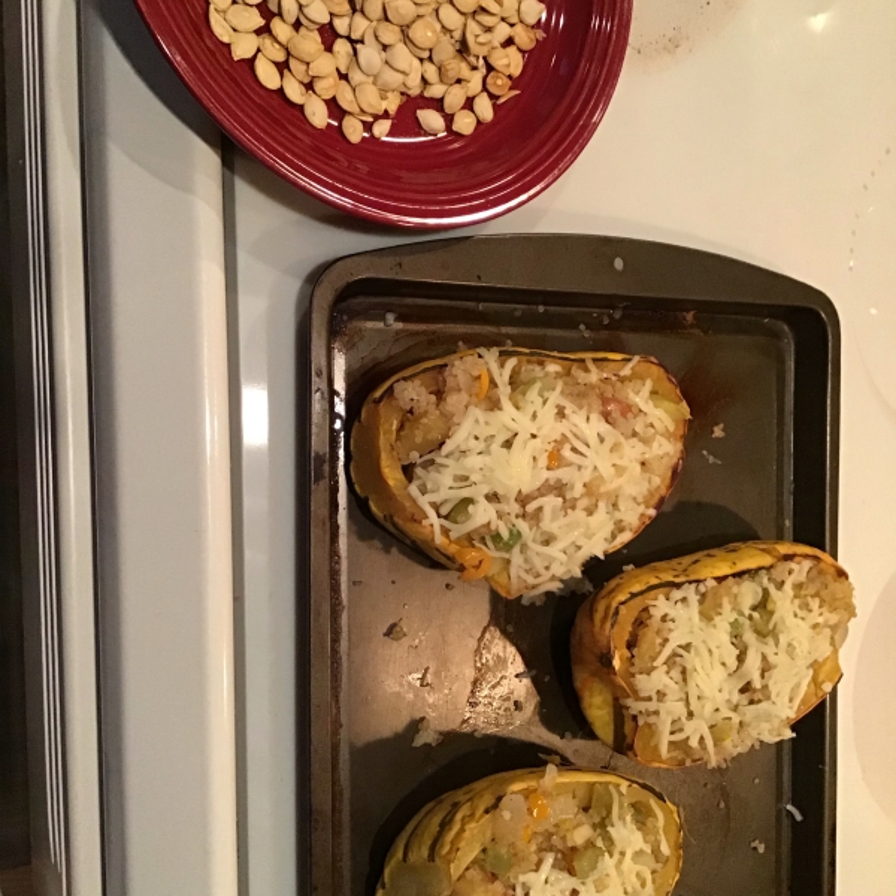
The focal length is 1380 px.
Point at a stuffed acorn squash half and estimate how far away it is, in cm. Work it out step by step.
Pixel: (518, 459)
Endpoints: (351, 474), (683, 444)
Size in the image = √((683 − 351)² + (474 − 444)²) = 333 px
Actual size ≈ 15.0 cm
Distance from the camera = focal length × actual size / size in the image = 1380 × 15.0 / 333 = 62.2 cm
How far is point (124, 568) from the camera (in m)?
0.579
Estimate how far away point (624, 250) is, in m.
0.644
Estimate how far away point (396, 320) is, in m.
0.647
